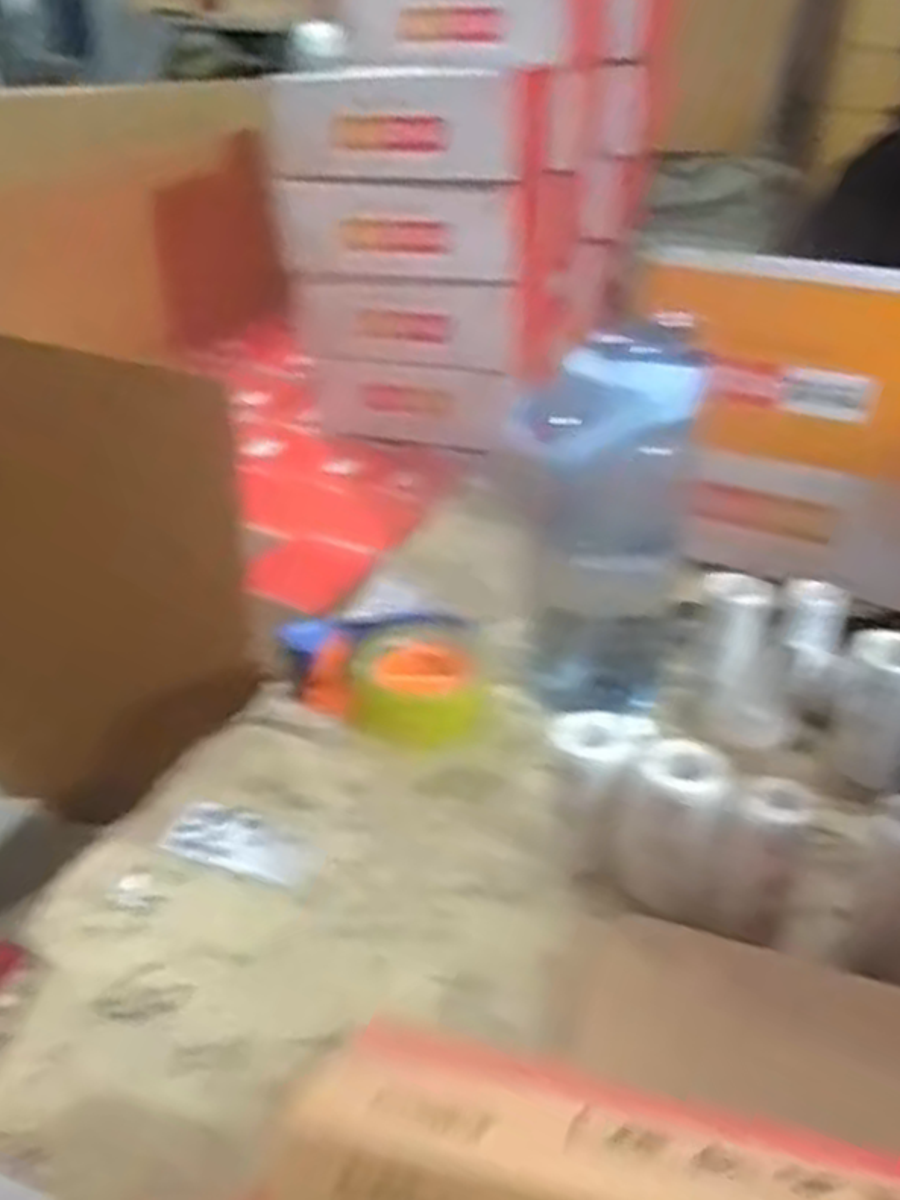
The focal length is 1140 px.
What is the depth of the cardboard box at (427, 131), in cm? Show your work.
Opposite edges: (265, 125), (586, 123)
Physical size: about 38.6 cm
Size in pixels = sqrt((586 - 265)^2 + (125 - 123)^2) = 321 px
Depth = focal length * physical size / size in pixels = 1140 * 38.6 / 321 = 137.1 cm
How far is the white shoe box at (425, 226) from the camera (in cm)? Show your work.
Opposite edges: (277, 232), (574, 230)
Physical size: about 37.0 cm
Size in pixels = sqrt((574 - 277)^2 + (232 - 230)^2) = 297 px
Depth = focal length * physical size / size in pixels = 1140 * 37.0 / 297 = 142.0 cm
